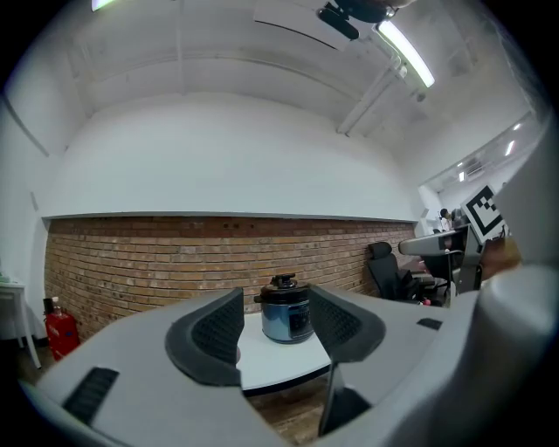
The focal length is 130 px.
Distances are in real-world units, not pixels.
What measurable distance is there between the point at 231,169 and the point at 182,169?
1.138 ft

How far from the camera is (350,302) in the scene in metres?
0.056

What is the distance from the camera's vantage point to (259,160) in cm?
98.1

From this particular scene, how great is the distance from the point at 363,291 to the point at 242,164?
154.4 centimetres

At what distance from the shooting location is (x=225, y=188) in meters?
0.831

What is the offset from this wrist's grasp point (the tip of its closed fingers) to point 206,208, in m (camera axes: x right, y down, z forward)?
(-0.437, -0.140, 0.649)

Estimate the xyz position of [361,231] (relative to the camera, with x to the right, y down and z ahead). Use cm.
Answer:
(90.2, 10.2, 126.1)

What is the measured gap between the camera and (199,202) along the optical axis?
2.484 feet

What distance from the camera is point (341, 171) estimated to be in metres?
1.247

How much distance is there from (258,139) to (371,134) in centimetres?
225.4

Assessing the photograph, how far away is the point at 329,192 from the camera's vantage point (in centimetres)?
108.7

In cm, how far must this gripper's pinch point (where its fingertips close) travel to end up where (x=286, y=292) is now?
41.4

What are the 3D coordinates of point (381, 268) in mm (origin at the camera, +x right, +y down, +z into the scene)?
(1098, 485, 1127)

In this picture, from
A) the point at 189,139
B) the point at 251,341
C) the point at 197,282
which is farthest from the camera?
the point at 189,139

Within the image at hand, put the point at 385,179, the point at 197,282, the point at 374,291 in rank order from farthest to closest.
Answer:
the point at 385,179 > the point at 374,291 > the point at 197,282

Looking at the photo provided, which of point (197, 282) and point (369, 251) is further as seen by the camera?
point (369, 251)

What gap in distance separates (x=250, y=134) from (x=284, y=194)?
67.2 cm

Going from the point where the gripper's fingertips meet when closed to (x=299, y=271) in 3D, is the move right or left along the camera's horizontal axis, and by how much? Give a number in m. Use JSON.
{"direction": "right", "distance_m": 0.162}

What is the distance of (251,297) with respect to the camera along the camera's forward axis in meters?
0.788

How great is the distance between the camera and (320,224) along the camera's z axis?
1.124 metres

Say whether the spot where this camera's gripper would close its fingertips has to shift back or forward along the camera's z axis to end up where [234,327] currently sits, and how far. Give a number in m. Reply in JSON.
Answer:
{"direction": "back", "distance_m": 0.035}

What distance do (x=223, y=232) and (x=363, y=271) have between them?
131.5 cm

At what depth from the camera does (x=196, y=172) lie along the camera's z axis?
2.645 ft

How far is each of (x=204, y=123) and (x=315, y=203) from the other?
1.232 meters

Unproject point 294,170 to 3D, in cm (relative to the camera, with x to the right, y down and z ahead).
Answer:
(15.4, -42.8, 104.7)

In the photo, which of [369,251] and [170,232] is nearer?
[170,232]

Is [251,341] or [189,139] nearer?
[251,341]
